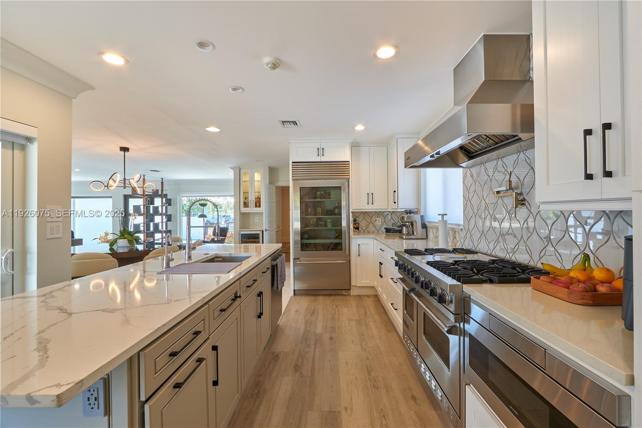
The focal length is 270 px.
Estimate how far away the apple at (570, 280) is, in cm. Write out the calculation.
Edges: (561, 278), (578, 281)
Real span ≈ 8.4 cm
Apparent span = sqrt((578 - 561)^2 + (281 - 278)^2) = 17 px
Distance from the camera = focal length * real span / apparent span = 270 * 8.4 / 17 = 133.4 cm
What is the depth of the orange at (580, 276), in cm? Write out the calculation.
Edges: (569, 273), (591, 277)
Real span ≈ 10.7 cm
Apparent span = sqrt((591 - 569)^2 + (277 - 273)^2) = 22 px
Distance from the camera = focal length * real span / apparent span = 270 * 10.7 / 22 = 131.3 cm
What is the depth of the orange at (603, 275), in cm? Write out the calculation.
Edges: (591, 274), (615, 274)
Real span ≈ 11.0 cm
Apparent span = 615 - 591 = 24 px
Distance from the camera = focal length * real span / apparent span = 270 * 11.0 / 24 = 123.8 cm
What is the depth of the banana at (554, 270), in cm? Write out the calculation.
Edges: (541, 265), (569, 273)
Real span ≈ 15.0 cm
Apparent span = sqrt((569 - 541)^2 + (273 - 265)^2) = 29 px
Distance from the camera = focal length * real span / apparent span = 270 * 15.0 / 29 = 139.7 cm
